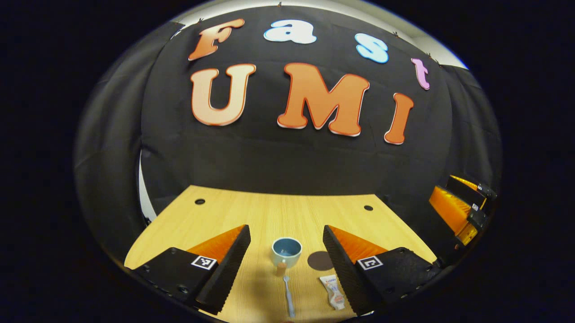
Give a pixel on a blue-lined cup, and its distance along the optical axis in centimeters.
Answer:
(286,252), 35.3 centimeters

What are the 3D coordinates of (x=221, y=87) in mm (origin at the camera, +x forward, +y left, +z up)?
(498, 283, 386)

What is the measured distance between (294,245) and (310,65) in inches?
29.44

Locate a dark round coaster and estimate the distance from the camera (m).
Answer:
[320, 260], 0.340 m

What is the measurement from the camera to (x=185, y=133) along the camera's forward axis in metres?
0.576

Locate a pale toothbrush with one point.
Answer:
(288, 296)

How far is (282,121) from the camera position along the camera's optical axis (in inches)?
22.71

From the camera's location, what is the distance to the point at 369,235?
1.453 feet

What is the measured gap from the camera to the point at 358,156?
0.659 metres

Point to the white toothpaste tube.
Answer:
(333,290)

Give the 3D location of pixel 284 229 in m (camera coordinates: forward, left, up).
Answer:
(0.494, 0.009, -0.276)

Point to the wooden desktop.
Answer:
[278,211]

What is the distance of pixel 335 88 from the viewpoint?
51.3 cm

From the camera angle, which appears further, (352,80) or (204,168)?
(204,168)

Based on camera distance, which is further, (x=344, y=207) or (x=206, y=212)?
(x=344, y=207)

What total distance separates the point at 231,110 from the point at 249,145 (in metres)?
0.201

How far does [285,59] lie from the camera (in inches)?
17.90

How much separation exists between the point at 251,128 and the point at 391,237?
82.2 cm

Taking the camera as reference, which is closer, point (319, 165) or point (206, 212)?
point (206, 212)

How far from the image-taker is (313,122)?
0.579 m

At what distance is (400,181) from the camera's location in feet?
2.450

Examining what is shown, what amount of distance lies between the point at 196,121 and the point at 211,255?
0.681 m
